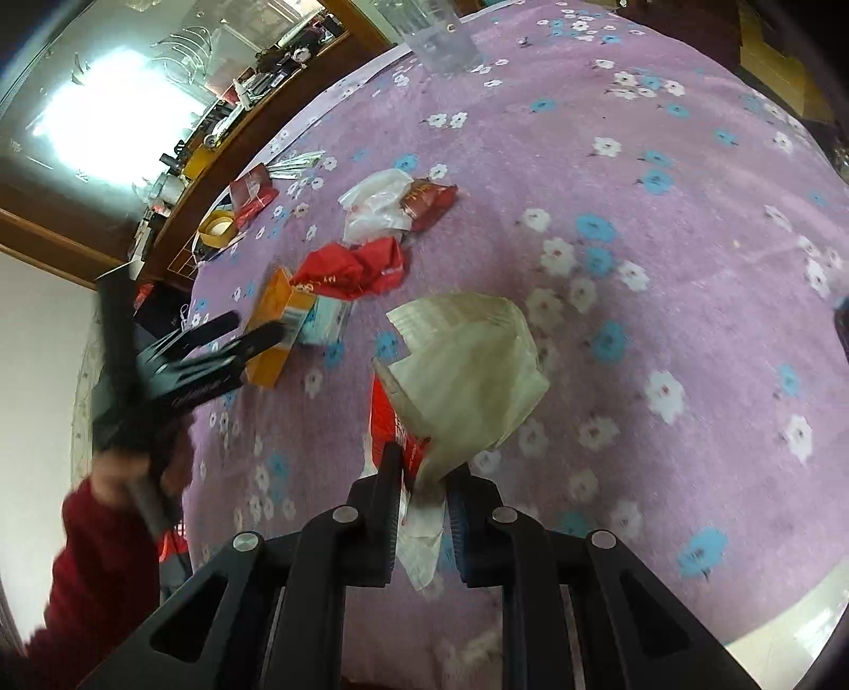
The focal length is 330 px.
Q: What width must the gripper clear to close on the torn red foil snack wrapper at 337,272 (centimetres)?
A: 3.9 cm
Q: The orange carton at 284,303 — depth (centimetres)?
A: 24.4 cm
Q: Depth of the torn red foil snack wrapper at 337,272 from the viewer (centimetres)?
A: 21.6 cm
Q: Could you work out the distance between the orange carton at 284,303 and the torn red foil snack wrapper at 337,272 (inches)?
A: 2.4 in
